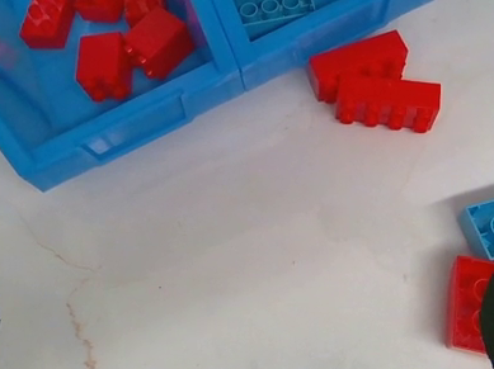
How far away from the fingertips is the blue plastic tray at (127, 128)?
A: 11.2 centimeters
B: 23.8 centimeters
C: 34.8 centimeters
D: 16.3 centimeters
B
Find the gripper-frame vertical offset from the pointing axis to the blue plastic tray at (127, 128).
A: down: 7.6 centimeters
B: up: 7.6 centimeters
A
